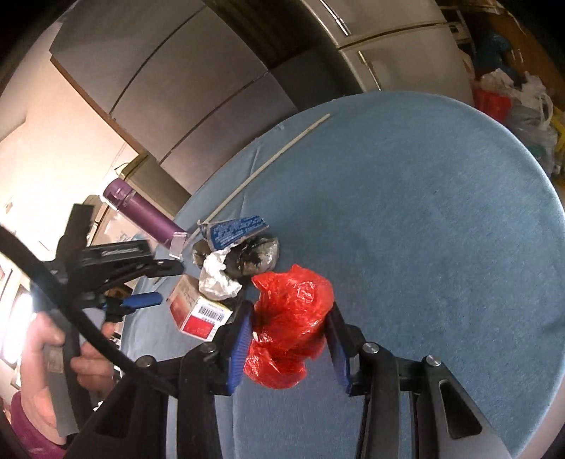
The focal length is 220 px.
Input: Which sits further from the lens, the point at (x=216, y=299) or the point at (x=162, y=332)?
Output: the point at (x=162, y=332)
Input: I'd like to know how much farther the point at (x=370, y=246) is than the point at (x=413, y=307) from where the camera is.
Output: 55 mm
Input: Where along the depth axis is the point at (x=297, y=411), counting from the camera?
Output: 140 mm
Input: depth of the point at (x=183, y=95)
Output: 539 mm
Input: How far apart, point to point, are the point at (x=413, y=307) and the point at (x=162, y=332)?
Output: 371 mm
